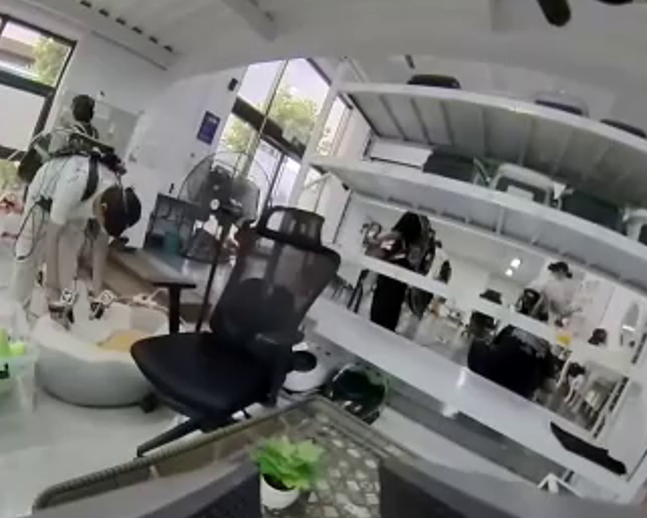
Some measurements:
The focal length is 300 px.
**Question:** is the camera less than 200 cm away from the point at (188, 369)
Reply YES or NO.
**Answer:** YES

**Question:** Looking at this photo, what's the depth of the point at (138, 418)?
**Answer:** 114.6 cm

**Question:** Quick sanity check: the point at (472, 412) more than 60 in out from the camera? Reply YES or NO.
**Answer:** NO

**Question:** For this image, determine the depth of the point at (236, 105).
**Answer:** 485.6 cm

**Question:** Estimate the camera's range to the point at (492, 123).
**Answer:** 132.9 cm

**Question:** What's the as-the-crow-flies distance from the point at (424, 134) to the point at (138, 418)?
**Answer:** 216.0 cm

